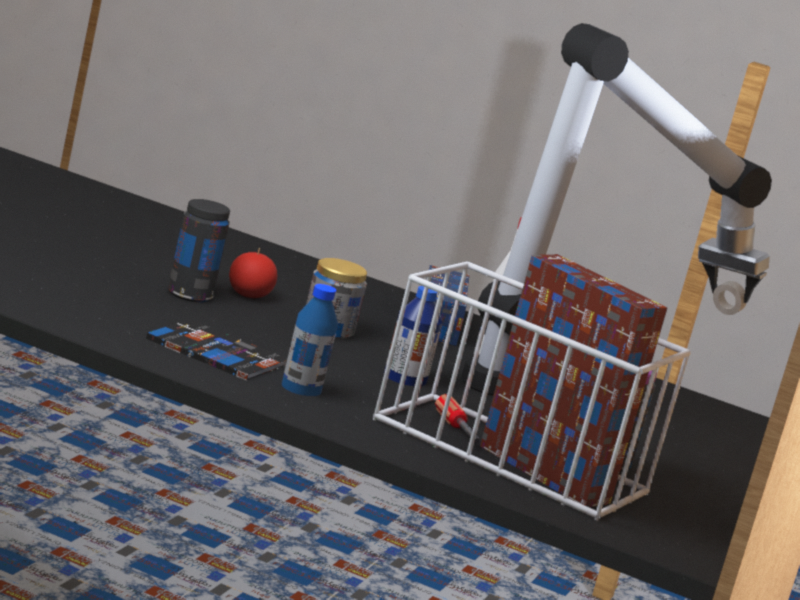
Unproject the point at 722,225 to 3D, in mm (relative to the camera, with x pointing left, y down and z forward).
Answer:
(-512, -118, 3226)

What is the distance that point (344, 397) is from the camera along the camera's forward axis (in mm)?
2876

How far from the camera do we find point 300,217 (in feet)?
20.267

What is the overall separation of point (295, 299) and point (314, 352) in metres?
0.444

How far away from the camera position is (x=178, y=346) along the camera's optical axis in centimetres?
288.7

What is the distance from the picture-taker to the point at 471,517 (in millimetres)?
5075

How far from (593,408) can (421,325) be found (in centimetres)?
38.2

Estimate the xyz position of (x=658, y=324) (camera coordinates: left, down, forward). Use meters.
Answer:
(-0.337, 0.032, 2.648)

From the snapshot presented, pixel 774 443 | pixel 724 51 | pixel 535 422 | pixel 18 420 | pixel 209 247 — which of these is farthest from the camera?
pixel 724 51

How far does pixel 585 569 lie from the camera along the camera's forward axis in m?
4.934

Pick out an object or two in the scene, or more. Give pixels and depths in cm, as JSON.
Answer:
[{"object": "bottle", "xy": [312, 344], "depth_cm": 282.1}]

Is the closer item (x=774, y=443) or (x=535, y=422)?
(x=774, y=443)

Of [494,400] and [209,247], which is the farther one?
[209,247]

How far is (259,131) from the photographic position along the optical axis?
6132mm

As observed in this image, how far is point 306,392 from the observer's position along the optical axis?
284.3 centimetres

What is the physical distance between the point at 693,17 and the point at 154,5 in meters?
1.601

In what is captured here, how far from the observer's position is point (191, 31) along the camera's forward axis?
239.77 inches

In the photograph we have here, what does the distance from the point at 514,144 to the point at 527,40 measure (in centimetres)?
31.0
